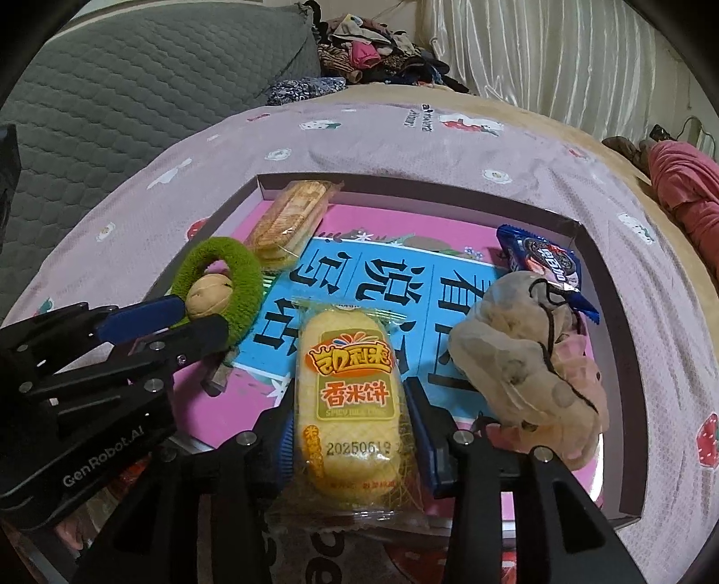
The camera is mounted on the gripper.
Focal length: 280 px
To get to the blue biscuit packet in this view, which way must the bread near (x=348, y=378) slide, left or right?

right

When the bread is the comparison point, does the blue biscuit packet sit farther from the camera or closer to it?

farther

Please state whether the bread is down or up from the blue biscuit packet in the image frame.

down

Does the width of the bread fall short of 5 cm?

yep

